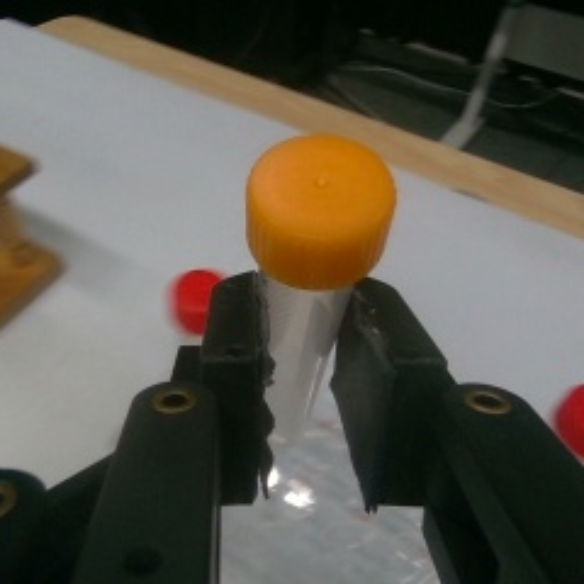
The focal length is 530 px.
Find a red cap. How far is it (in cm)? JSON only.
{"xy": [193, 285], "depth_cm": 16.9}
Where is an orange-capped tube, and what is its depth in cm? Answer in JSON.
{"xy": [322, 183], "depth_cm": 5.9}
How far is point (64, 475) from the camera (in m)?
0.25
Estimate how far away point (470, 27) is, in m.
1.92
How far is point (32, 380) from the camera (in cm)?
28.8
